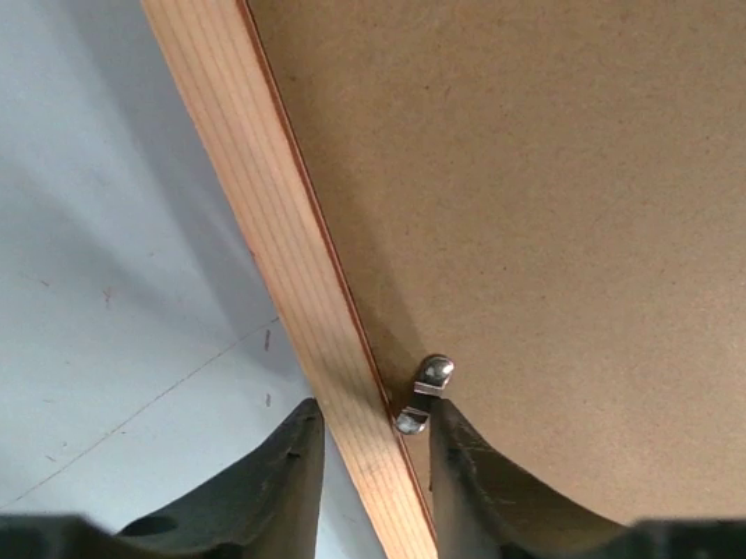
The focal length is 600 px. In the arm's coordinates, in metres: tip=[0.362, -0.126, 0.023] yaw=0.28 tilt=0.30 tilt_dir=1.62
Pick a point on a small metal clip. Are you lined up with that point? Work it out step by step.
Small metal clip: at (434, 372)
Going straight down, the gripper lands at: (377, 411)
Offset right in the image: about 0.013 m
Offset up in the image: about 0.011 m
Image right, in the arm's axes = (cos(yaw), sin(yaw)) = (cos(0.28), sin(0.28)) = (0.961, 0.276)
Image up, in the arm's axes = (-sin(yaw), cos(yaw)) = (-0.276, 0.961)
Move = offset right * image right + offset up * image up = 0.013 * (0.961, 0.276) + 0.011 * (-0.276, 0.961) = (0.009, 0.014) m
Goal = tip + move = (0.362, -0.126) + (0.009, 0.014) = (0.371, -0.112) m
Distance to move = sqrt(0.009^2 + 0.014^2) = 0.017 m
Lined up (within 0.02 m)? 0.017 < 0.02, so yes
